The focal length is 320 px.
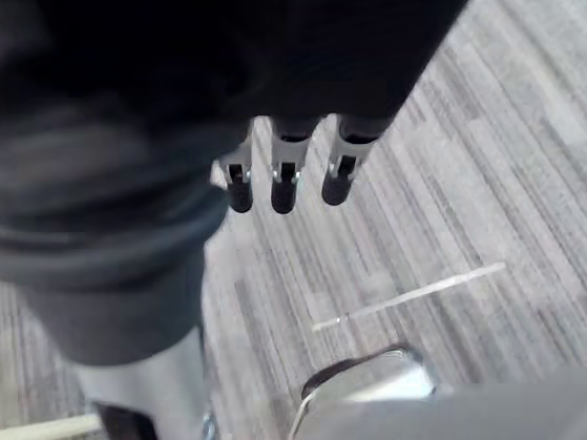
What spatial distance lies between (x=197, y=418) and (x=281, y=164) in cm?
11.6

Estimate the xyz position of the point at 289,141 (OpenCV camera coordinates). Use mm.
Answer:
(-2, -35, 143)

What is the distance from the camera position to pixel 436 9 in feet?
0.20

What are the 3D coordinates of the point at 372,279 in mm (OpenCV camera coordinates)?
(128, 98, 516)

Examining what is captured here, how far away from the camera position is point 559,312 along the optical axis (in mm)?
453

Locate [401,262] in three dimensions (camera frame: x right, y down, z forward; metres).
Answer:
(0.174, 0.068, 0.516)

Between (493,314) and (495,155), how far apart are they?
250mm

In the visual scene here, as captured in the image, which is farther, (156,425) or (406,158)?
(406,158)

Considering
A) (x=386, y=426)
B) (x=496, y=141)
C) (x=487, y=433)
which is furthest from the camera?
(x=496, y=141)

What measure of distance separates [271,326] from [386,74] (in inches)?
19.79

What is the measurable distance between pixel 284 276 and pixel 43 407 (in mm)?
535

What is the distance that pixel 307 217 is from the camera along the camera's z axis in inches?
22.46

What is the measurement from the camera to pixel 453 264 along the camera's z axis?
19.70 inches

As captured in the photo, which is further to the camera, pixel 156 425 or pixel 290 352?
pixel 290 352

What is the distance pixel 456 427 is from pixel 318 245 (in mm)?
411

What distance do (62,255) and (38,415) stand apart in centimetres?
77.5

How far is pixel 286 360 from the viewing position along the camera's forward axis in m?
0.50

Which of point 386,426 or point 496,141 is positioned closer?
point 386,426

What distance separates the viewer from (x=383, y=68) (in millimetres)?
71

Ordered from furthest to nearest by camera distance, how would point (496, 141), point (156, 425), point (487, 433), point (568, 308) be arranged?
point (496, 141), point (568, 308), point (487, 433), point (156, 425)

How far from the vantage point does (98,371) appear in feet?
0.20

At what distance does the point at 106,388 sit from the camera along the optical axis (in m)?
0.06

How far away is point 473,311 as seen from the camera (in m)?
0.48
